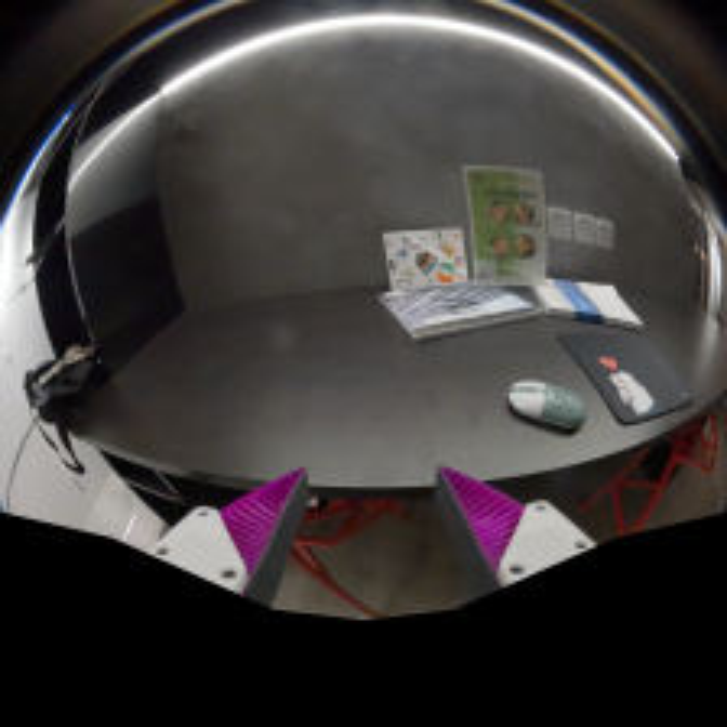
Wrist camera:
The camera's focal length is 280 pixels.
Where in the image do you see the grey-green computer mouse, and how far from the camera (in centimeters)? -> (546, 404), 27.8 cm
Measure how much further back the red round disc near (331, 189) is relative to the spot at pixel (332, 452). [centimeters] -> No red round disc in this image
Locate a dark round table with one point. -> (293, 384)
